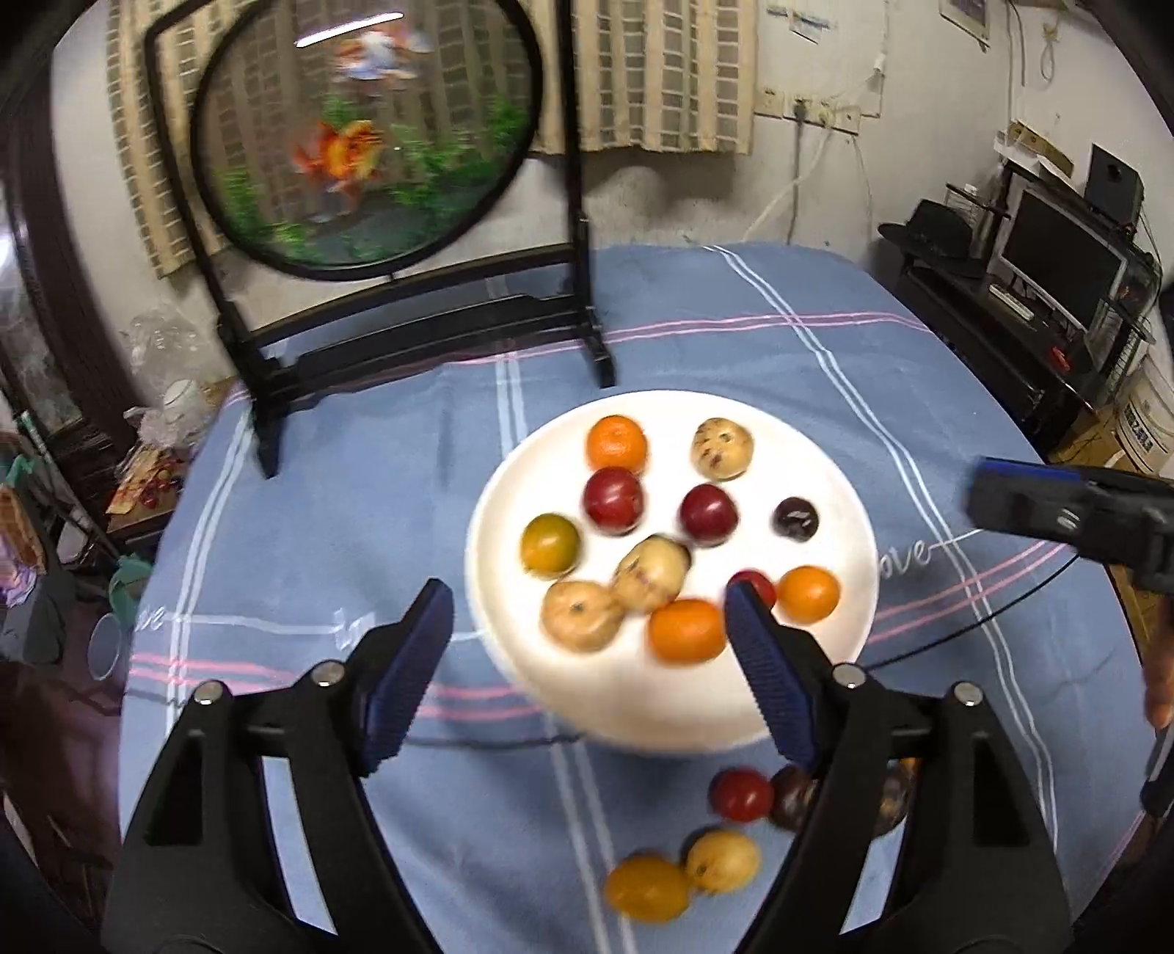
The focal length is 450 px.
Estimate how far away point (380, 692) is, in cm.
6.9
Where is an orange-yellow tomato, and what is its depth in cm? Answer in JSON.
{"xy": [808, 591], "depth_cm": 22.6}
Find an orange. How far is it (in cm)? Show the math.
Location: (617, 442)
Opposite edges: (586, 440), (647, 447)
Apparent span = √((647 − 586)² + (447 − 440)²) = 61 px
Physical span ≈ 4.1 cm
Distance from the camera = focal length × physical span / apparent span = 450 × 4.1 / 61 = 30.2 cm
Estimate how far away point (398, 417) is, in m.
0.39
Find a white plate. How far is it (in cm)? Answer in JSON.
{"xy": [629, 700], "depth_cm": 22.0}
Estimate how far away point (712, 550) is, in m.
0.28
